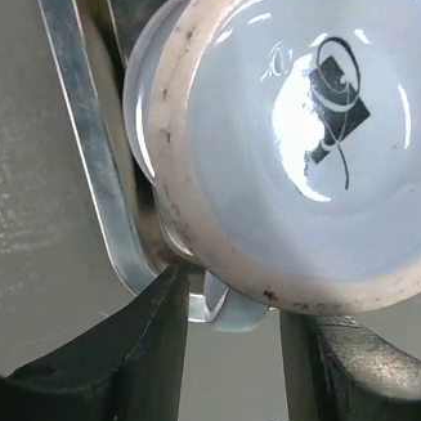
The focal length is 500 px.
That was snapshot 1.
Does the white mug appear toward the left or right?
right
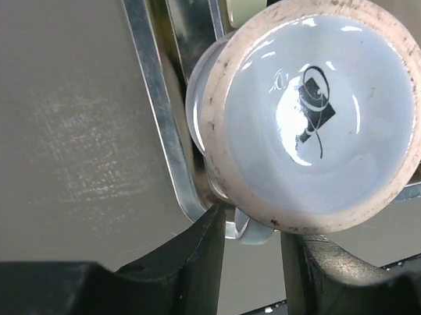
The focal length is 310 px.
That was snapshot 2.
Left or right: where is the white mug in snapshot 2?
right
